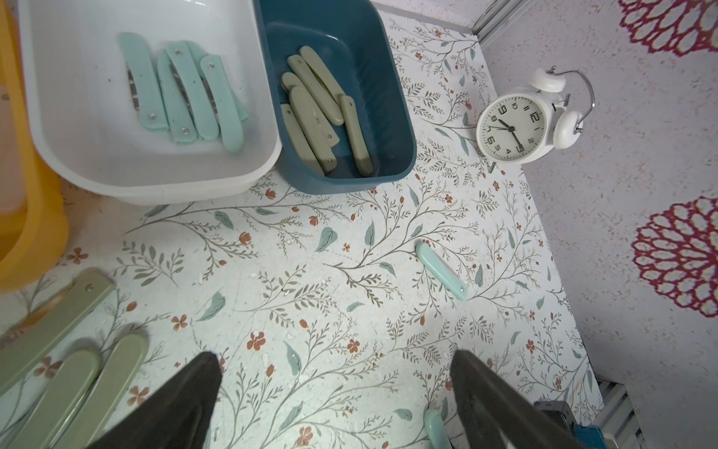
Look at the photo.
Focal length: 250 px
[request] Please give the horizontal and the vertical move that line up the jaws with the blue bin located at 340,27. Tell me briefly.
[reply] Roughly 0.1 cm to the left and 15.6 cm up.
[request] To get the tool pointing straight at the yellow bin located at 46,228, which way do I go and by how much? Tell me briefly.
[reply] 20.0 cm to the left and 0.9 cm up, roughly.
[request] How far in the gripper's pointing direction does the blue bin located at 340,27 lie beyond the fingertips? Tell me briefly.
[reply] Roughly 35.1 cm.
